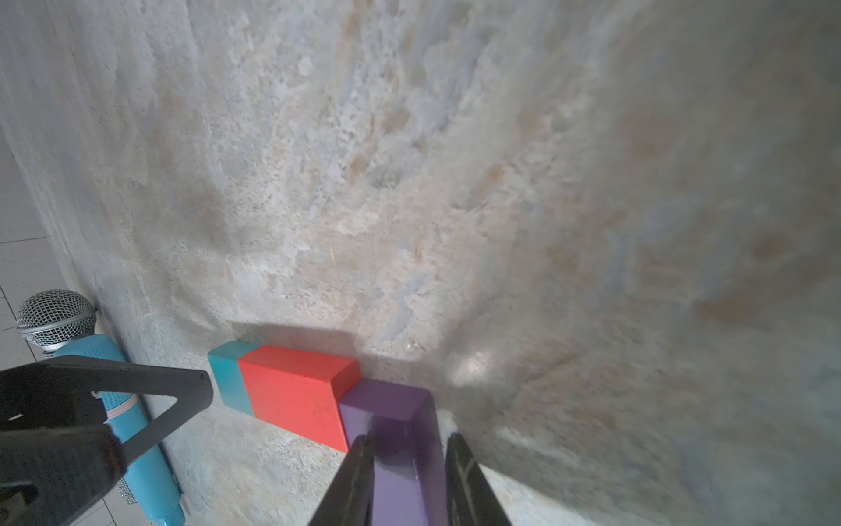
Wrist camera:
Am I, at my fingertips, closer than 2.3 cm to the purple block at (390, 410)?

yes

